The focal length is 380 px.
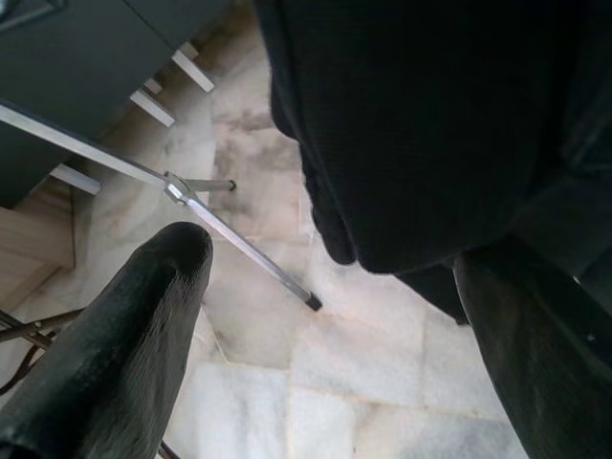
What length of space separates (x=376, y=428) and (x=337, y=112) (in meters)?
0.75

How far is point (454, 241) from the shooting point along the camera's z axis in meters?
0.08

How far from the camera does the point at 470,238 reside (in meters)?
0.08

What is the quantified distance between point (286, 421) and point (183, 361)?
777 millimetres

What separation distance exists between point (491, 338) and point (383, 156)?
0.150ft

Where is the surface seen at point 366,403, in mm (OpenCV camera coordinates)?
(122, 325, 722)

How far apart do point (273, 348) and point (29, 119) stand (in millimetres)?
613

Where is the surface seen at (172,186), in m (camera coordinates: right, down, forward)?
(-0.242, -0.085, 0.708)

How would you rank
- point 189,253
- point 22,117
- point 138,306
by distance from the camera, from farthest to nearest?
point 22,117 → point 189,253 → point 138,306

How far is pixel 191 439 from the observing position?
867mm

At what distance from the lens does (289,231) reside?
0.92 m

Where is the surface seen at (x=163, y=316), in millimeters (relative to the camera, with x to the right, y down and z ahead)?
(-25, 15, 69)

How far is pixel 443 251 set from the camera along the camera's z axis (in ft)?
0.26

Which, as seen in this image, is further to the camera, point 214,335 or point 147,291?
point 214,335

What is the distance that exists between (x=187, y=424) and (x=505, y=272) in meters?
0.97

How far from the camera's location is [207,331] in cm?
94.9

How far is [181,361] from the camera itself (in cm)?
8.5

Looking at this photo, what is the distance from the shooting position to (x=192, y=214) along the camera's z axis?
1112 mm

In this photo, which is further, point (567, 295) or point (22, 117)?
point (22, 117)

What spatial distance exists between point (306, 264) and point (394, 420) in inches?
14.13

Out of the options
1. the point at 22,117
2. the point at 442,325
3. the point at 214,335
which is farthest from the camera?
the point at 214,335

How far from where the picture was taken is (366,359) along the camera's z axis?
74.6 centimetres

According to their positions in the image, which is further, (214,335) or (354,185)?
(214,335)
